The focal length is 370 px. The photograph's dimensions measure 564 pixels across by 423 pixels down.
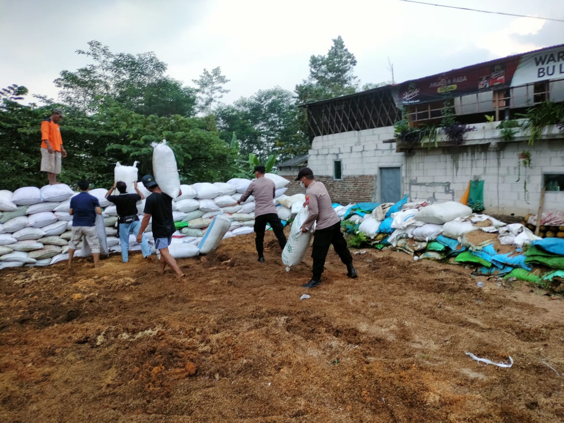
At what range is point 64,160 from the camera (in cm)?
838

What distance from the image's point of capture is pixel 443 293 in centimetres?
448

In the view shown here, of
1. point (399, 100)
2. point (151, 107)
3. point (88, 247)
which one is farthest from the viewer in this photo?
point (151, 107)

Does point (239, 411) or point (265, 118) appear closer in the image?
point (239, 411)

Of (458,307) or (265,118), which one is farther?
(265,118)

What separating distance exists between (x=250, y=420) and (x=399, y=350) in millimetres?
1388

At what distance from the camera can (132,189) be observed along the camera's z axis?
240 inches

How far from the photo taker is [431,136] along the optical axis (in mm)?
9039

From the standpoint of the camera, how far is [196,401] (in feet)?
7.72

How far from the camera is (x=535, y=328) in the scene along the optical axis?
3.39 m

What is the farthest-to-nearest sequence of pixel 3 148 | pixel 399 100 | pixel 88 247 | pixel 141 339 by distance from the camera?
pixel 399 100 > pixel 3 148 > pixel 88 247 > pixel 141 339

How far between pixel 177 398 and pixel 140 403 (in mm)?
231

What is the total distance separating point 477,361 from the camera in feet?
9.09

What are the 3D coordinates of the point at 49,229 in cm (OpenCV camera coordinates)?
(-367, 28, 589)

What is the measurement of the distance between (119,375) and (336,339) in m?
1.71

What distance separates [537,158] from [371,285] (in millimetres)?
5230

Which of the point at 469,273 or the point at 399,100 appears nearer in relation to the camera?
the point at 469,273

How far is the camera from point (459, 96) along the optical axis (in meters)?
9.09

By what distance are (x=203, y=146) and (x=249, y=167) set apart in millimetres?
5410

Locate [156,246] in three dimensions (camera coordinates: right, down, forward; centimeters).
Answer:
(-169, 48, 502)

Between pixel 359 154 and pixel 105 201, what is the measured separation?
8.43 metres

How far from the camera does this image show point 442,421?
6.89ft

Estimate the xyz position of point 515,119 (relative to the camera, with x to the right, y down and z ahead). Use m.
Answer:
(4.76, -1.87, 7.62)
